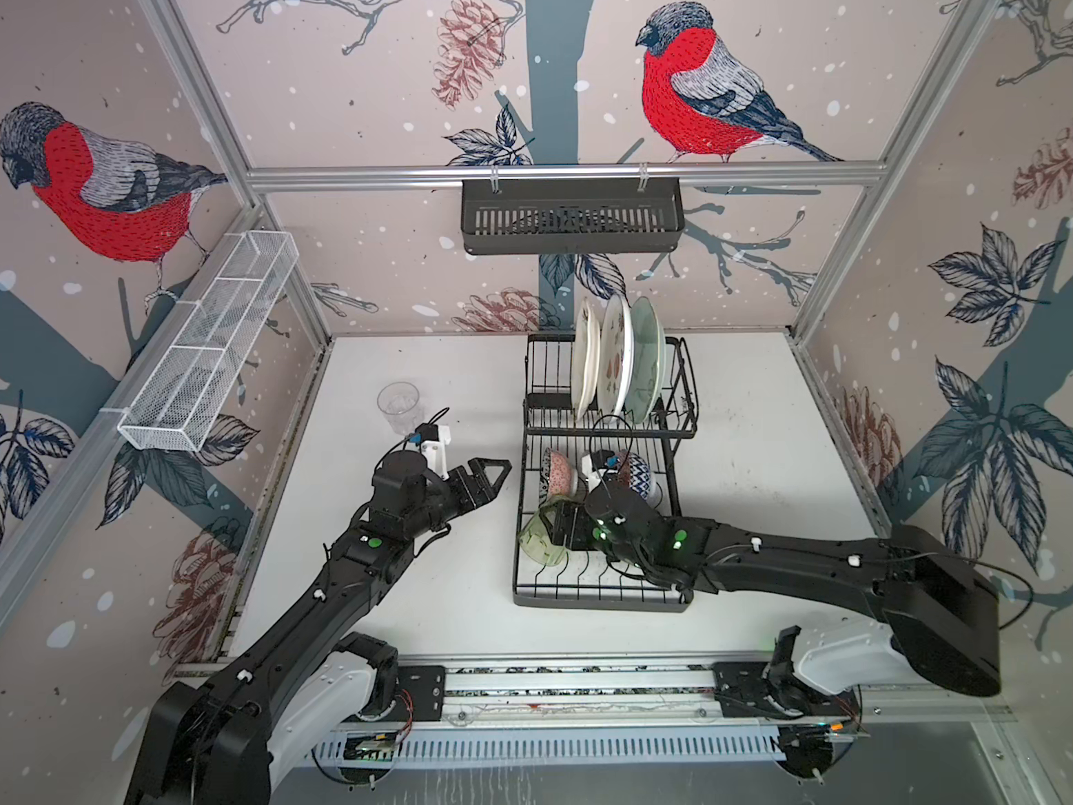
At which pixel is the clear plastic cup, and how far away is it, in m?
(402, 402), 1.067 m
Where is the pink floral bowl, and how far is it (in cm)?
(561, 469), 86.7 cm
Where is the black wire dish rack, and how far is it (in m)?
(616, 409), 0.717 m
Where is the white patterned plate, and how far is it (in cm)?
(618, 384), 69.0 cm
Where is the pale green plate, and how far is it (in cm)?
(649, 380), 70.6 cm
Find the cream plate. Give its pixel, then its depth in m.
(585, 359), 0.694 m
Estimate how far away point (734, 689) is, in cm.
74.1
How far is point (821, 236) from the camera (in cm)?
107.3
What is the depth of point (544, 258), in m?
1.125
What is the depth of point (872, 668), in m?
0.532
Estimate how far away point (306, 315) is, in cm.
119.8
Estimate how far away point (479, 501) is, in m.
0.712
